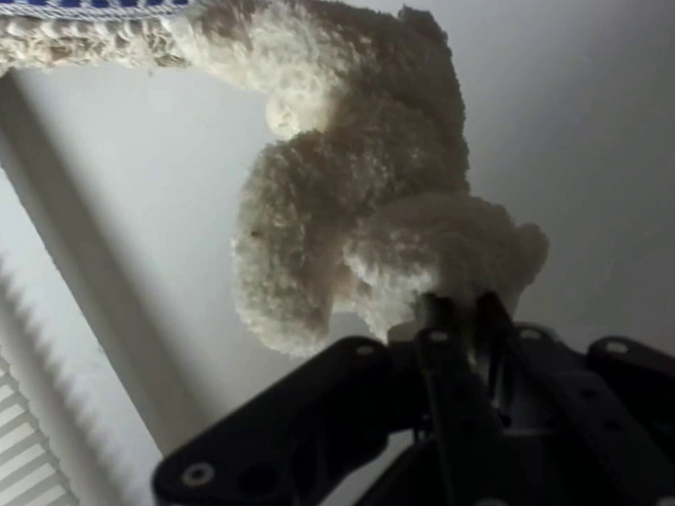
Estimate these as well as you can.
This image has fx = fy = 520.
What is the depth value of point (660, 171)?
[a] 50.2 cm
[b] 35.8 cm
[a]
What's the depth to point (393, 228)?
[a] 8.2 cm
[b] 4.2 cm
[c] 16.2 cm
[c]
How much greater is the camera distance to point (268, 232) than to point (639, 345)?
[a] 8.8 cm
[b] 5.0 cm
[b]
distance from camera to point (445, 221)?
[a] 10.5 cm
[b] 16.1 cm
[b]
Report the depth value at point (150, 246).
[a] 60.9 cm
[b] 37.6 cm
[a]
